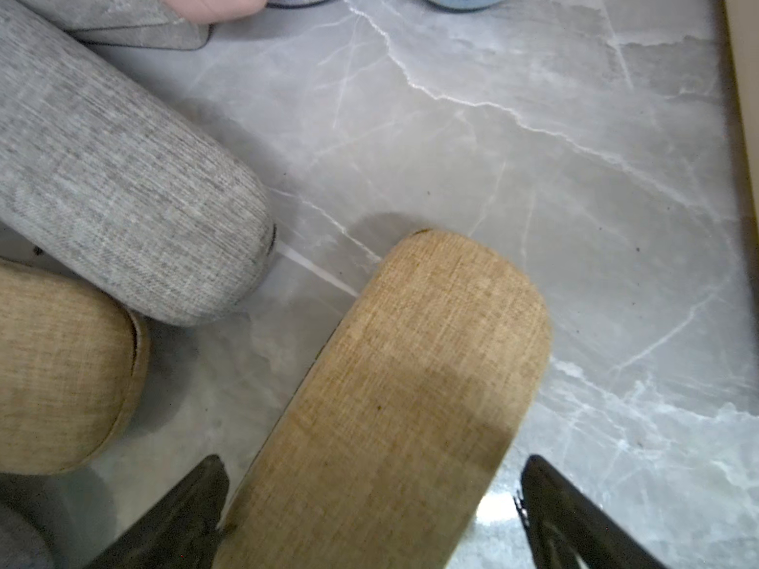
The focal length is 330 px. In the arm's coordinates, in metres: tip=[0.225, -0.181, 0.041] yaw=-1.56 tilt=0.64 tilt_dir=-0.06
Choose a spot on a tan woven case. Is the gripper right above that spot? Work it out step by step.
Tan woven case: at (387, 407)
Going straight down, the gripper lands at: (372, 476)
Gap right in the image: about 0.004 m
Gap up in the image: about 0.019 m
Image right, in the arm's axes = (cos(yaw), sin(yaw)) = (cos(-1.56), sin(-1.56)) = (0.011, -1.000)
Image up, in the arm's axes = (-sin(yaw), cos(yaw)) = (1.000, 0.011)
Move = gap right * image right + gap up * image up = 0.004 * (0.011, -1.000) + 0.019 * (1.000, 0.011) = (0.019, -0.004) m
Goal = tip + move = (0.225, -0.181) + (0.019, -0.004) = (0.244, -0.185) m
Length of the move = sqrt(0.019^2 + (-0.004)^2) = 0.019 m
Lined up (within 0.02 m)? 0.019 < 0.02, so yes
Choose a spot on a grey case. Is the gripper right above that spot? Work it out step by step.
Grey case: at (81, 177)
Going straight down, the gripper lands at: (372, 476)
Gap right in the image: about -0.088 m
Gap up in the image: about 0.083 m
Image right, in the arm's axes = (cos(yaw), sin(yaw)) = (cos(-1.56), sin(-1.56)) = (0.011, -1.000)
Image up, in the arm's axes = (-sin(yaw), cos(yaw)) = (1.000, 0.011)
Move = gap right * image right + gap up * image up = -0.088 * (0.011, -1.000) + 0.083 * (1.000, 0.011) = (0.082, 0.089) m
Goal = tip + move = (0.225, -0.181) + (0.082, 0.089) = (0.307, -0.092) m
Length of the move = sqrt(0.082^2 + 0.089^2) = 0.121 m
Lined up (within 0.02 m)? 0.121 >= 0.02, so no
